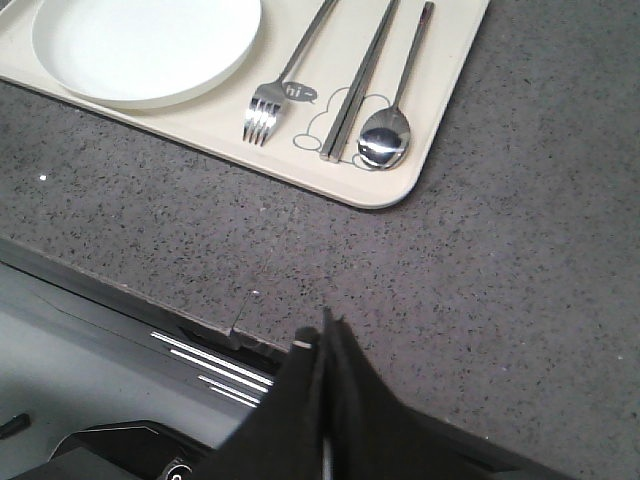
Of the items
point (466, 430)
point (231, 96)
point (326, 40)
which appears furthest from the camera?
point (326, 40)

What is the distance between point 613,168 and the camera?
0.355 m

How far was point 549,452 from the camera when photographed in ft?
0.882

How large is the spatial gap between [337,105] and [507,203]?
5.76 inches

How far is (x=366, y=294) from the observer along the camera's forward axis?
31.2cm

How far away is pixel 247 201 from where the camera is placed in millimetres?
346

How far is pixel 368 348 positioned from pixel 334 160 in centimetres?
13.7

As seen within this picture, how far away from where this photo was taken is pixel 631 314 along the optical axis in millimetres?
304

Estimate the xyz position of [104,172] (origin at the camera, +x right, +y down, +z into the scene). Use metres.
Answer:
(-0.153, -0.040, 0.357)

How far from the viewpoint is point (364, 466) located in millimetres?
63

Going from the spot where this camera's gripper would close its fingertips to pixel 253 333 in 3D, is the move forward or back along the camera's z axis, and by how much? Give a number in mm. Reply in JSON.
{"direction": "forward", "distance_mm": 184}

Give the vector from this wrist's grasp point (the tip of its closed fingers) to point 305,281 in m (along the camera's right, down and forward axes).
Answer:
(-0.010, 0.002, 0.200)

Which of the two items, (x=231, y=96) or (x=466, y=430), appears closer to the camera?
(x=466, y=430)

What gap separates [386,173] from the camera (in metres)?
0.353

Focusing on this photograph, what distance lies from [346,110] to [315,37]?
0.085 m

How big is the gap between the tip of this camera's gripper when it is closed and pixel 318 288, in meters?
0.198

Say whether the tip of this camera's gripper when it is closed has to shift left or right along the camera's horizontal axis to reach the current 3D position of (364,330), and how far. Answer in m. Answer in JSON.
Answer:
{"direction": "right", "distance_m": 0.026}

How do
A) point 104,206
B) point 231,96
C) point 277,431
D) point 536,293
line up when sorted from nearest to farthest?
1. point 277,431
2. point 536,293
3. point 104,206
4. point 231,96

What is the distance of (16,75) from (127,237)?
0.184m

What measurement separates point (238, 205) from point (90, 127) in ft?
0.444

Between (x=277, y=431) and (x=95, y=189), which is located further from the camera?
(x=95, y=189)

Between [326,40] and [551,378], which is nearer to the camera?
[551,378]

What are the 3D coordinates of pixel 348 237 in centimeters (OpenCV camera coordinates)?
(2.1, 0.6, 33.2)

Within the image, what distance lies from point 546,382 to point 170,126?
1.005ft

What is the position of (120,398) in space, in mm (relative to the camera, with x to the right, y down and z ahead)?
(-474, 410, 1198)

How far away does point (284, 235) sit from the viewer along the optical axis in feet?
1.091

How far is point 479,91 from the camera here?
0.391m
